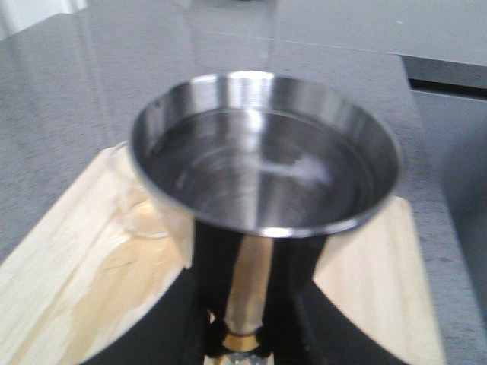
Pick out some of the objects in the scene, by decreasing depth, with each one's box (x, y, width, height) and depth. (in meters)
1. clear drinking glass: [108, 141, 60, 98]; 0.292 m
2. wooden cutting board: [0, 149, 445, 216]; 0.244 m

